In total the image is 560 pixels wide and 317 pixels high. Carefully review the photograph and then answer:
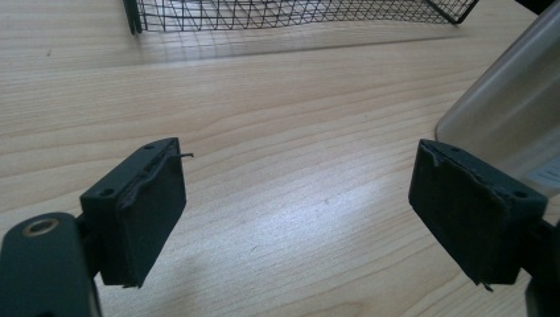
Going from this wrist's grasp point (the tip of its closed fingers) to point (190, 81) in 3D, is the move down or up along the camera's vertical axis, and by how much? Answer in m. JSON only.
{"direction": "up", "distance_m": 0.055}

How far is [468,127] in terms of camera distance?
187mm

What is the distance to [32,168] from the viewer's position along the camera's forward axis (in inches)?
5.55

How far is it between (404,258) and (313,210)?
0.178 ft

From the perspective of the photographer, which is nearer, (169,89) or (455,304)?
(455,304)

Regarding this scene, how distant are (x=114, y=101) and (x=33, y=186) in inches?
2.53

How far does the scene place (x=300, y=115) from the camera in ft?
0.653

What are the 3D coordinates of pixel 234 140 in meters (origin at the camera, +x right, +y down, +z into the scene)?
(-0.028, -0.011, 0.176)

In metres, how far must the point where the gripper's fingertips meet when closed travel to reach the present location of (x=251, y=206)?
0.053

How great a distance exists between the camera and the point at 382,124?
21.0 cm

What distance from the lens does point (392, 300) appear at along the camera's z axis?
0.138m

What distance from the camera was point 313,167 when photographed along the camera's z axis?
176mm

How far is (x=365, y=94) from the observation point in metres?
0.228

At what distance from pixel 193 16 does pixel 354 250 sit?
22.2cm

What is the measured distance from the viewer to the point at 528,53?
15.2 cm

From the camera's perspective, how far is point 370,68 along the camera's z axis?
25.1cm

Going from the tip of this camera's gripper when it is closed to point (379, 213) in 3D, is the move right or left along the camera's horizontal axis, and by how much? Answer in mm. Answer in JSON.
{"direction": "right", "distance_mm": 48}

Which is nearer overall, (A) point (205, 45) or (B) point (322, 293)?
(B) point (322, 293)

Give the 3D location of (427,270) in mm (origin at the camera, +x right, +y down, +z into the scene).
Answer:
(78, 59, 151)

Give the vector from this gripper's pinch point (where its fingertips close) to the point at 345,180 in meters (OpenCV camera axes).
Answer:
(0.030, 0.011, 0.063)

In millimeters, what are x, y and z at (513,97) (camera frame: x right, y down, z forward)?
(131, -35, 160)

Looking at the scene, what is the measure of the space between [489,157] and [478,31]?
25.6 cm

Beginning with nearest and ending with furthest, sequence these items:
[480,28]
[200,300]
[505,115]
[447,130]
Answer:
[200,300] < [505,115] < [447,130] < [480,28]

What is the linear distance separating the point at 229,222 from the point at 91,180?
72 mm

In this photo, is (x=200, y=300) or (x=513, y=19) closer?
(x=200, y=300)

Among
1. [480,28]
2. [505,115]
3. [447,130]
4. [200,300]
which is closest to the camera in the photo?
[200,300]

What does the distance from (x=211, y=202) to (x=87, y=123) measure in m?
0.087
